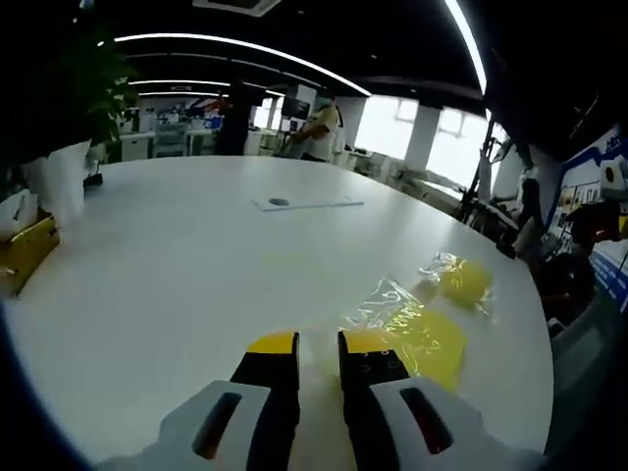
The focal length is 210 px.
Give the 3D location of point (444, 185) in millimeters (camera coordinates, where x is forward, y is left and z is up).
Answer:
(3915, -2797, 1102)

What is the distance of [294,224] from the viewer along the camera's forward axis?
0.34 metres

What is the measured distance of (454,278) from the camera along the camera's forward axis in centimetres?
23.3

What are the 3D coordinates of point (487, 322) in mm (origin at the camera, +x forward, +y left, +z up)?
(200, -238, -122)

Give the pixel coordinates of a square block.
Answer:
[424, 340]

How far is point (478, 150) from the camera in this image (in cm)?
329.2

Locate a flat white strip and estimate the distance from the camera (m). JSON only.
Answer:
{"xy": [306, 203], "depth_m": 0.442}

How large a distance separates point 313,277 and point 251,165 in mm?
611

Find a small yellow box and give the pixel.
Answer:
[24, 257]

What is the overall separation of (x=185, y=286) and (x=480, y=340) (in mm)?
332

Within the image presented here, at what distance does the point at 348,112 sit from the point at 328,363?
21.741ft

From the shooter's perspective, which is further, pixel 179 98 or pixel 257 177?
pixel 179 98

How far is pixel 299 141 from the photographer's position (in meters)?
2.11

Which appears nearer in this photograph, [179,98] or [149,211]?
[149,211]

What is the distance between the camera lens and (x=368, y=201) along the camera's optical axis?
588 millimetres

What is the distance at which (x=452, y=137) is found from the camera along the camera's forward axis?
3684 millimetres

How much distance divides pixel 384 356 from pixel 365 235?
29.9 centimetres

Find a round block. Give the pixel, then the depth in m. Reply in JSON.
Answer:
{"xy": [464, 282], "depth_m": 0.223}

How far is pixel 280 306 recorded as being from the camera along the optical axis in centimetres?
17.9

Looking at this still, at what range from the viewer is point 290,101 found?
10.023ft

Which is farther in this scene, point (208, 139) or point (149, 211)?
point (208, 139)
